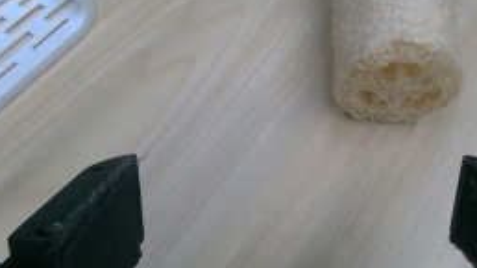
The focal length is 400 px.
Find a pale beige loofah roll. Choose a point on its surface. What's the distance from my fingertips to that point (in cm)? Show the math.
Where the fingertips would meet: pixel (296, 178), depth ≈ 11.4 cm
Pale beige loofah roll: pixel (396, 78), depth ≈ 14.7 cm
Ahead = object depth − fingertip depth = 14.7 − 11.4 = 3.3 cm
Right of the fingertips ≈ 3.9 cm
Down from the fingertips ≈ -3.4 cm
Total distance = √(ahead² + right² + down²) = √(3.3² + 3.9² + (-3.4)²) = 6.1 cm
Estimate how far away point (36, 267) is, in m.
0.063
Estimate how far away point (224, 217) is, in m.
0.152
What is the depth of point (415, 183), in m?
0.161
